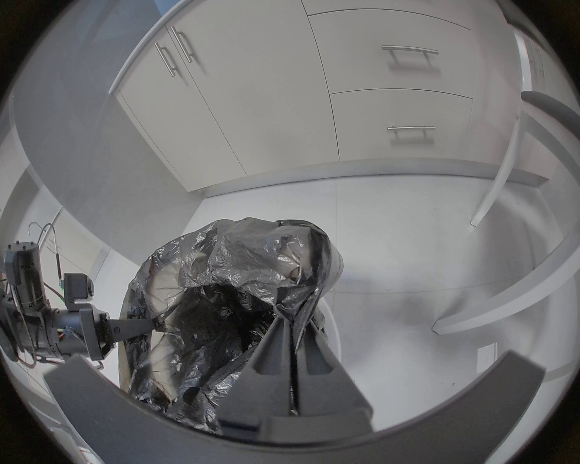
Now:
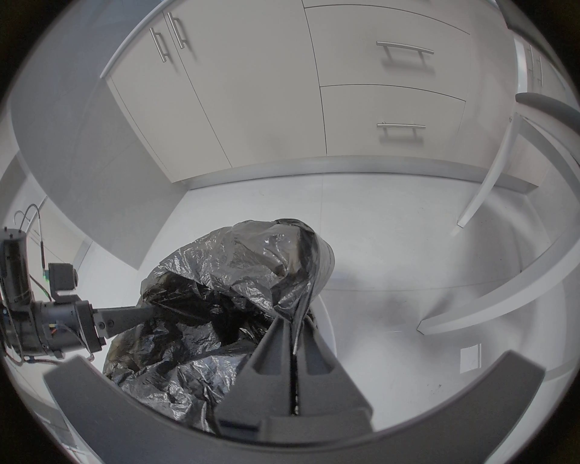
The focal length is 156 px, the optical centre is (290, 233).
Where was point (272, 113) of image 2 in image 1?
[283, 122]
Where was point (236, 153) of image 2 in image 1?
[250, 162]
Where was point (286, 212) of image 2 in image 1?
[298, 216]
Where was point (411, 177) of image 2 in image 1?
[423, 177]
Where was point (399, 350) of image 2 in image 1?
[414, 350]
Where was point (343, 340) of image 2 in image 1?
[360, 341]
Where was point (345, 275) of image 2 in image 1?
[360, 277]
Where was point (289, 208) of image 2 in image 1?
[303, 212]
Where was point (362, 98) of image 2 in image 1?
[371, 102]
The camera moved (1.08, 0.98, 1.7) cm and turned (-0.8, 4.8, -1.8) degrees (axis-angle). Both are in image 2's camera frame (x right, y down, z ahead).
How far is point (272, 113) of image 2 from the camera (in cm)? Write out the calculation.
Same point in image 1: (283, 122)
Lens distortion: too large to triangulate
Depth by eye ≈ 40.2 cm
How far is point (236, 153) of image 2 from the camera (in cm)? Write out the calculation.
Same point in image 1: (250, 162)
Lens distortion: too large to triangulate
Depth by eye ≈ 53.8 cm
